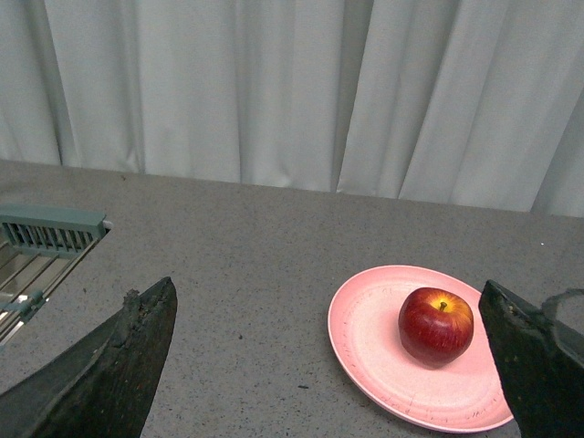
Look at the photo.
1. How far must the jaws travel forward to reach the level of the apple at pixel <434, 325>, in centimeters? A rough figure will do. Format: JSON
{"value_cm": 19}
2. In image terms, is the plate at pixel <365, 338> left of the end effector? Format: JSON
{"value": false}
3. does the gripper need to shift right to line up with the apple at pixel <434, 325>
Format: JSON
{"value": true}
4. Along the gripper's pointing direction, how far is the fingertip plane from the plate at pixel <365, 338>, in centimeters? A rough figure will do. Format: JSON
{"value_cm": 23}
